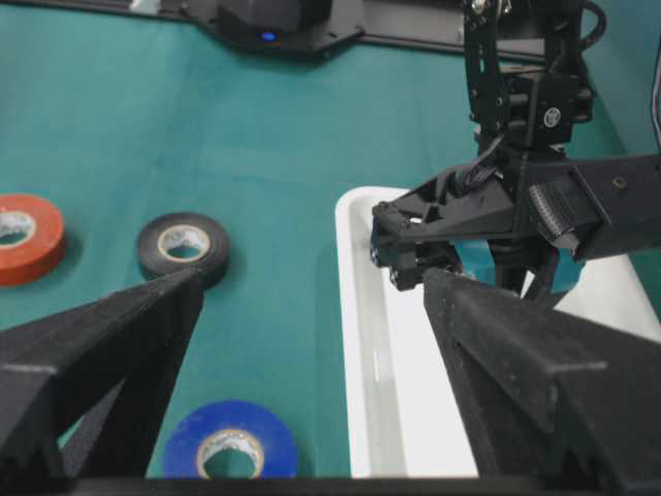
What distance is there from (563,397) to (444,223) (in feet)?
0.878

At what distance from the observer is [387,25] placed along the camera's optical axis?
79.1 cm

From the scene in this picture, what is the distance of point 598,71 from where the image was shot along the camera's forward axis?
720 mm

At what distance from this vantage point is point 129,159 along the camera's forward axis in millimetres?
556

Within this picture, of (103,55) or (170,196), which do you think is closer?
(170,196)

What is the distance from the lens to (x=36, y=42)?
0.659 metres

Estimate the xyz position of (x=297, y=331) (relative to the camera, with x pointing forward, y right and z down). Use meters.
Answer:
(0.455, -0.020, 0.050)

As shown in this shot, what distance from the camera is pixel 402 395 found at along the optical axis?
429mm

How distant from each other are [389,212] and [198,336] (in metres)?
0.153

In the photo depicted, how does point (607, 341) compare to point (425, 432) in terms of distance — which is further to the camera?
point (425, 432)

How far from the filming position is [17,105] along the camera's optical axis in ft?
1.918

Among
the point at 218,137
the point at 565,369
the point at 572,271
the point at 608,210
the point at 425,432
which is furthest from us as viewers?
the point at 218,137

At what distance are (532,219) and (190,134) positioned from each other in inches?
14.14

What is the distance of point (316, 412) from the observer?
1.354ft

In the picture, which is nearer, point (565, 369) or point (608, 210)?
point (565, 369)

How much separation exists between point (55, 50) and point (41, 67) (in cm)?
3.5

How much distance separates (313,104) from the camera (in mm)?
654

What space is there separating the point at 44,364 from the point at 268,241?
0.422 metres

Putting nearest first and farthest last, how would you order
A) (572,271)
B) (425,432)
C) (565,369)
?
(565,369)
(572,271)
(425,432)

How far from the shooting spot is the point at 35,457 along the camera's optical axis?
8.2 cm

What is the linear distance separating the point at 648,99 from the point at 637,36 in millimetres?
72

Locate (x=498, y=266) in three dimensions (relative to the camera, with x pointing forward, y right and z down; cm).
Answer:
(35.3, 9.0, 0.4)

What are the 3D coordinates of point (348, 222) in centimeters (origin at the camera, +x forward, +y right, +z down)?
(48.0, 1.5, -2.5)
